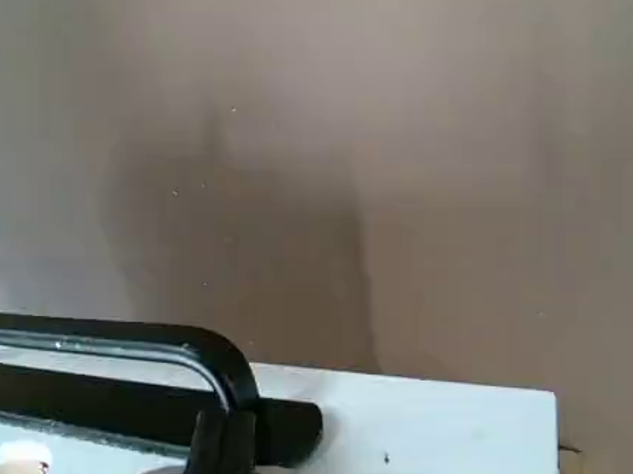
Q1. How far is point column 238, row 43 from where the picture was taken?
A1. 28.5 centimetres

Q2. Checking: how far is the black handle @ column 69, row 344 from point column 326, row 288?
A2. 16.8 centimetres

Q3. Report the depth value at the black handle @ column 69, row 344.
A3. 18.3 centimetres

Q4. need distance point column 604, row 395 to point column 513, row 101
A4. 15.4 centimetres

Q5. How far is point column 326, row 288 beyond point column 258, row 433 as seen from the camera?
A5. 15.7 centimetres

